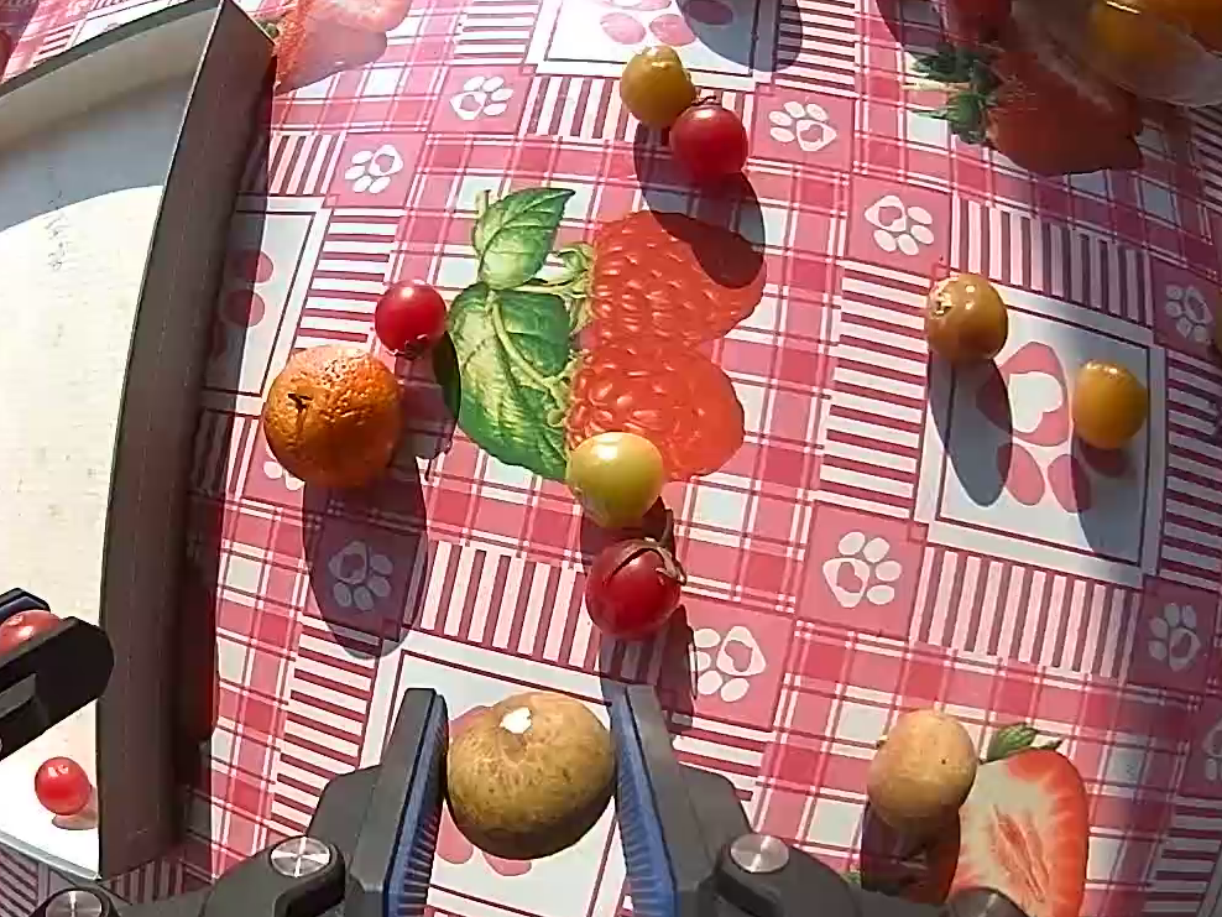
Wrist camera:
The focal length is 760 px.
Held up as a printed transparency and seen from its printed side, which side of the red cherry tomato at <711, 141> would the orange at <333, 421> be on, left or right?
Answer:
Left.
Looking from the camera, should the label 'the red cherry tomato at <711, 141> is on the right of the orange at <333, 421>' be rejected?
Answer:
No.
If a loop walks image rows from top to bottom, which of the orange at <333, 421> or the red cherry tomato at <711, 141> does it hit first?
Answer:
The red cherry tomato.
